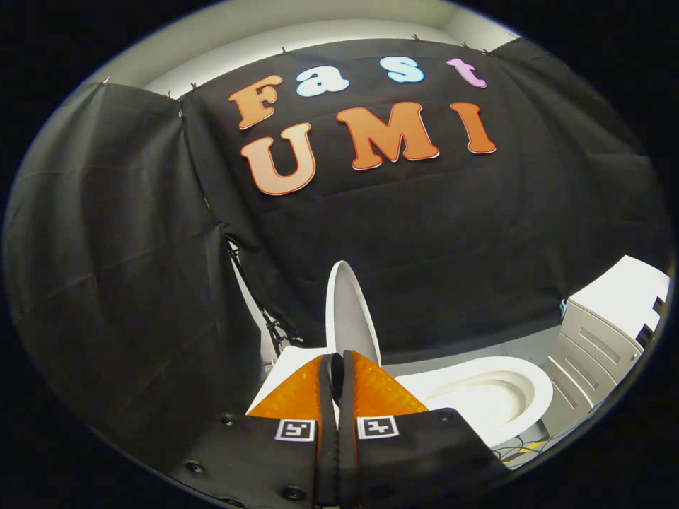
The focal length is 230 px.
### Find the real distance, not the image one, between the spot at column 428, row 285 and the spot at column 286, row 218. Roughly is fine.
813 mm.

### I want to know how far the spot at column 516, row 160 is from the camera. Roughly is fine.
852 mm.

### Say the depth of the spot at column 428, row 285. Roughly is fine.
1109 mm.

